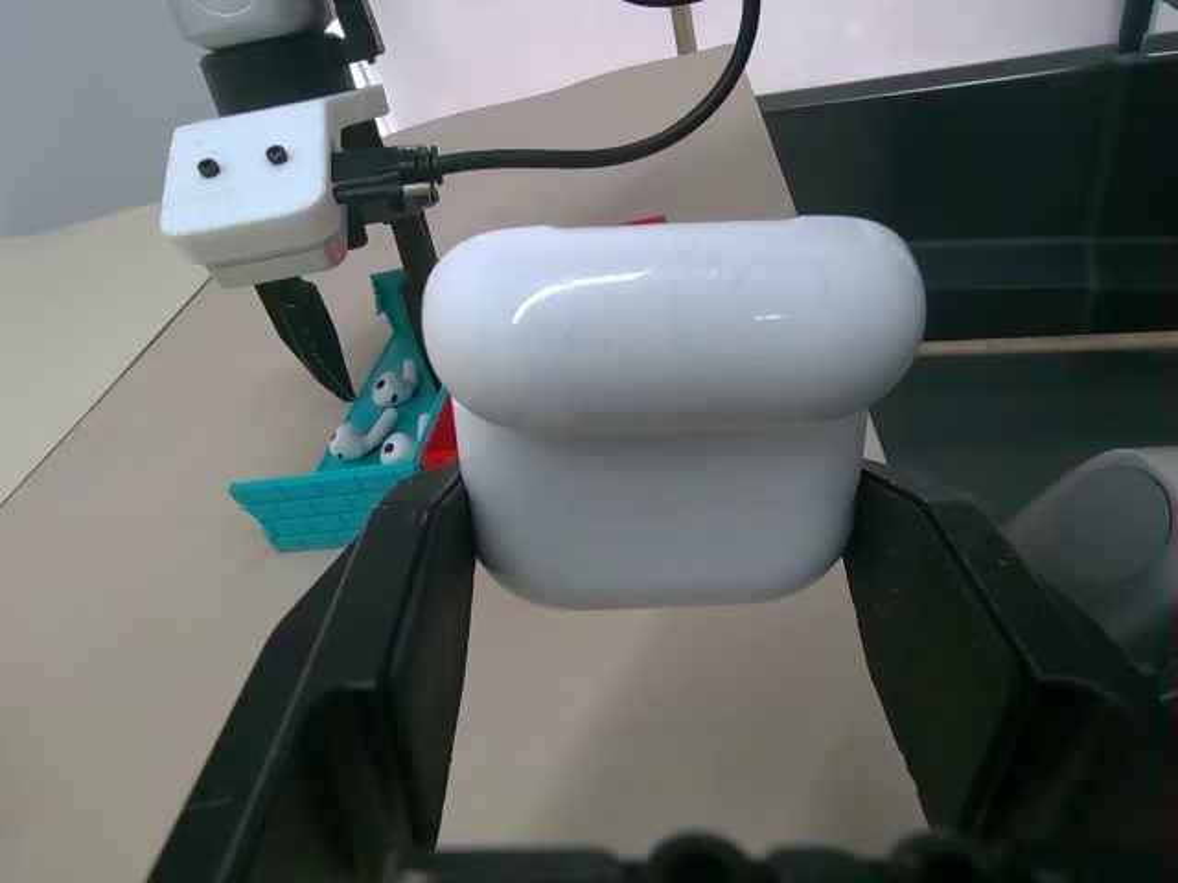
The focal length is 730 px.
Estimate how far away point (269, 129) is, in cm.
20.1
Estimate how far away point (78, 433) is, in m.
0.359
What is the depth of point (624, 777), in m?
0.157
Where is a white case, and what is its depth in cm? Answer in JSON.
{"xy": [674, 394], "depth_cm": 7.1}
